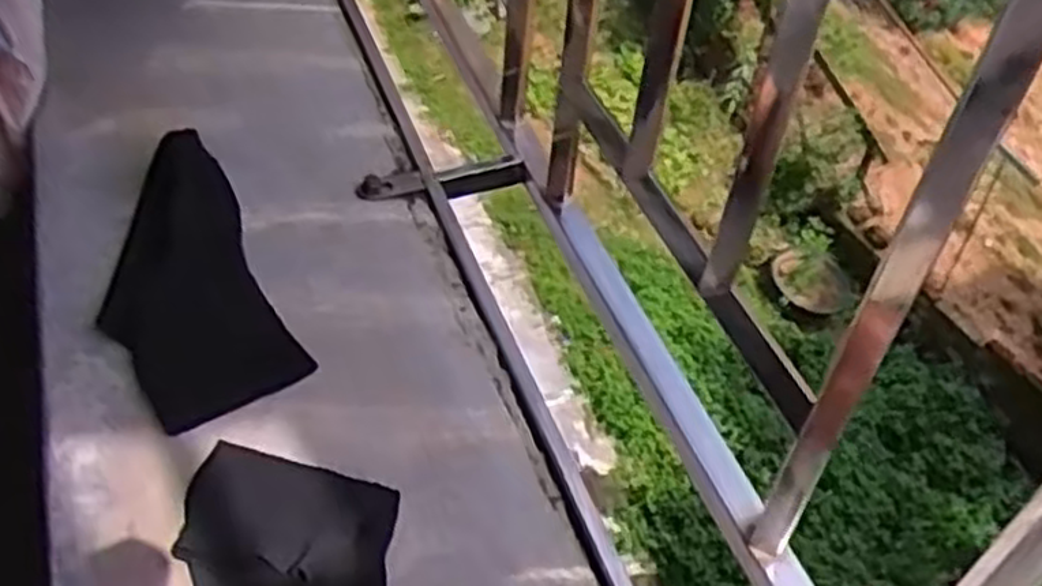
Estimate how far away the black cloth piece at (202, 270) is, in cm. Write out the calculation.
Edge pixels: (161, 138), (281, 390)
Real span: about 17.9 cm
Span in the image = sqrt((281 - 161)^2 + (390 - 138)^2) = 279 px
Focal length: about 950 px
Distance = focal length * real span / span in the image = 950 * 17.9 / 279 = 60.9 cm
